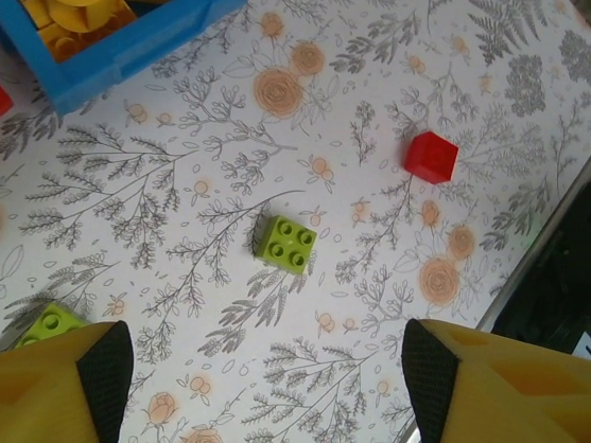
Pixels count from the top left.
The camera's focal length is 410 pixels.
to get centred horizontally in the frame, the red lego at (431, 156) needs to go left.
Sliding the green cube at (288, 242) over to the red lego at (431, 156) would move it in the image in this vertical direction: up.
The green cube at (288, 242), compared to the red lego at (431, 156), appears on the left side in the image.
